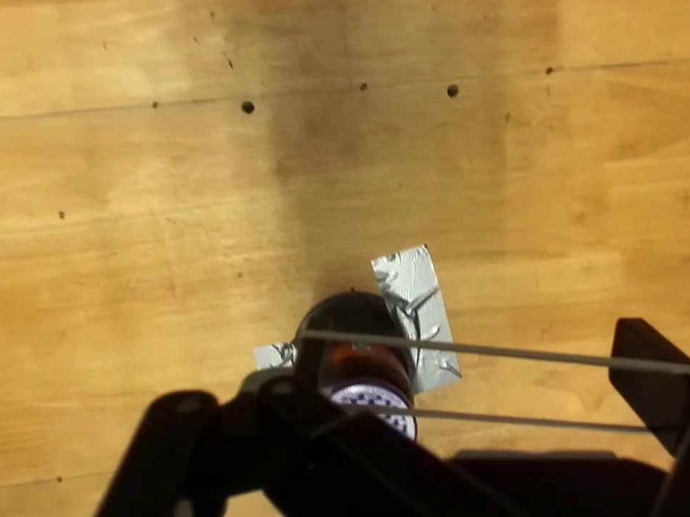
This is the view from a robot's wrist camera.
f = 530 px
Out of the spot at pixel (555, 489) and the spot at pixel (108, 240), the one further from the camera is the spot at pixel (108, 240).
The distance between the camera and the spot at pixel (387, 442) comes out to 89 mm.
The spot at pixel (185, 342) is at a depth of 448 mm.
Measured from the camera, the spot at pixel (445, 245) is 432 mm away.
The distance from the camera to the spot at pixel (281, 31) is 392 mm.
